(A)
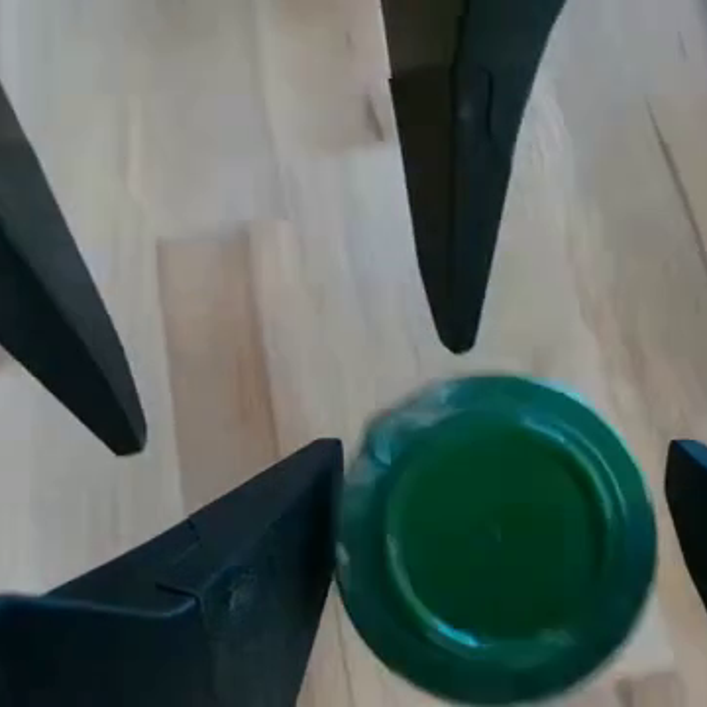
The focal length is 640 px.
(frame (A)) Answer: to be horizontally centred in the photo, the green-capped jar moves left.
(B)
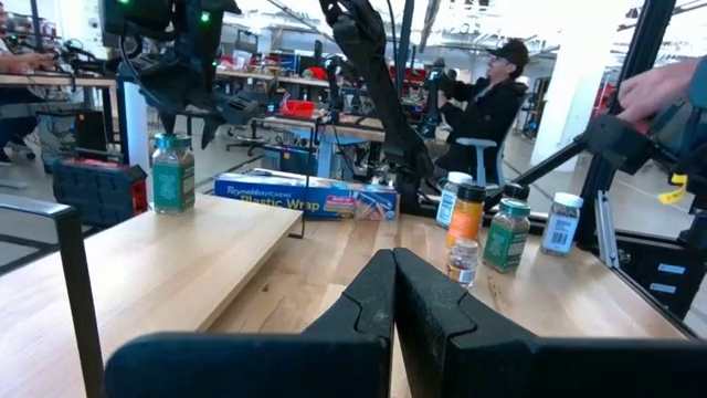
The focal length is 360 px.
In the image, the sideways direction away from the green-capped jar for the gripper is right.
